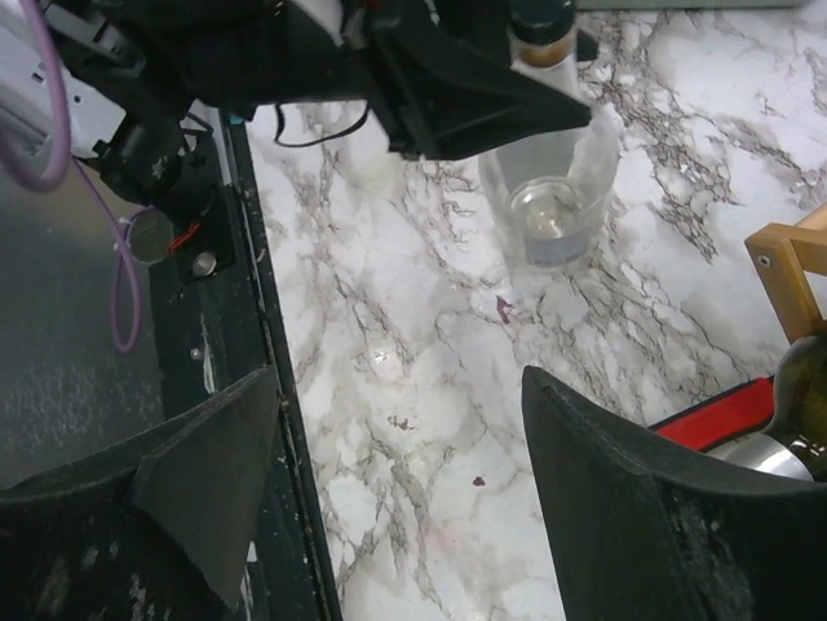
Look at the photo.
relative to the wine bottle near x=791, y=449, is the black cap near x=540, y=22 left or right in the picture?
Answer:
Left
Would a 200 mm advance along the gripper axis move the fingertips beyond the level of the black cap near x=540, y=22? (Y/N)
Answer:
Y
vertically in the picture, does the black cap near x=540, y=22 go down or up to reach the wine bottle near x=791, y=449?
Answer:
Down
